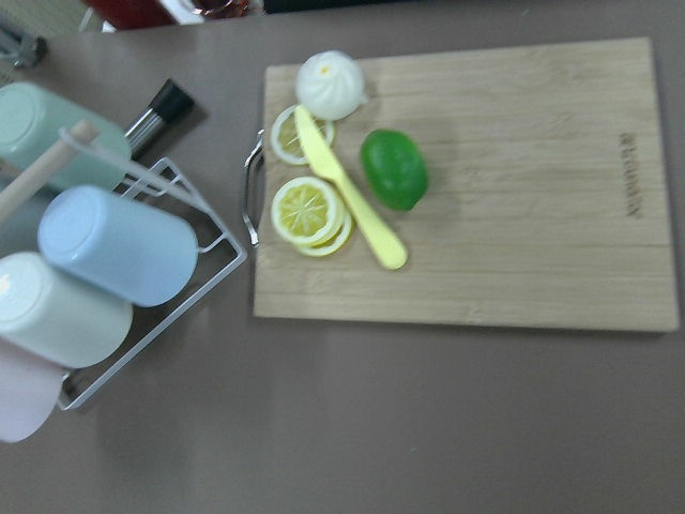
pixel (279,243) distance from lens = 43.6 cm
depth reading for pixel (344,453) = 41.0 cm
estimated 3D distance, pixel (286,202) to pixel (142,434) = 24.7 cm
